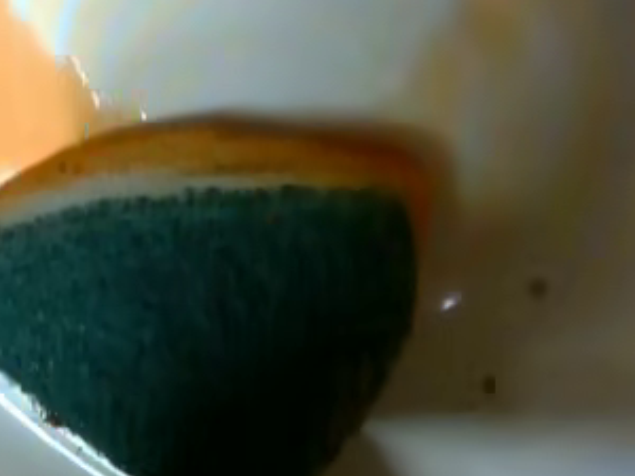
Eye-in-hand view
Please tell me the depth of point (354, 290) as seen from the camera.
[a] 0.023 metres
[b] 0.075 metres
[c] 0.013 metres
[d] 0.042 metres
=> b
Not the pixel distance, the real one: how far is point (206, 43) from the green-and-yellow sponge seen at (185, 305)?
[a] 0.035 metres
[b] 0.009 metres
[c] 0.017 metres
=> a
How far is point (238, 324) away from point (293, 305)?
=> 0.006 metres.
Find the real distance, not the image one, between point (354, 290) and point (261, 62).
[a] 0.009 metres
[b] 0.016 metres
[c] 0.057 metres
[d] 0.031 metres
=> d
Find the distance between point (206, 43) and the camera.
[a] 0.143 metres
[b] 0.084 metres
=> b
